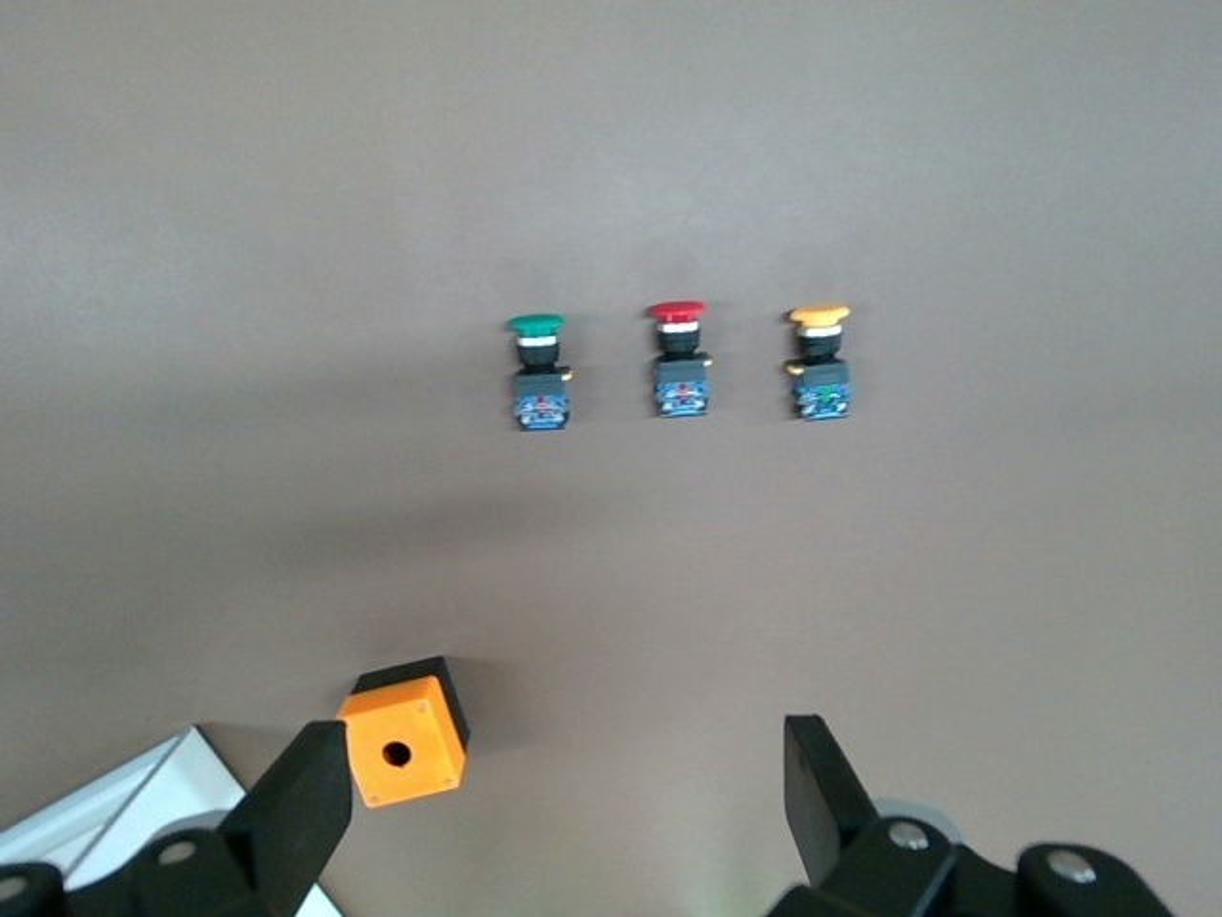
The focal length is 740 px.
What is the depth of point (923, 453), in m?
0.554
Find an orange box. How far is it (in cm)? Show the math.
Position in the image: (409, 734)
Endpoints: (389, 669), (420, 795)
Apparent size = √((420 − 389)² + (795 − 669)²) = 130 px
Physical size ≈ 9.6 cm
Distance from the camera = focal length × physical size ÷ apparent size = 740 × 9.6 ÷ 130 = 54.6 cm
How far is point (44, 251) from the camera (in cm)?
49.9
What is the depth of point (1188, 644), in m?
0.602
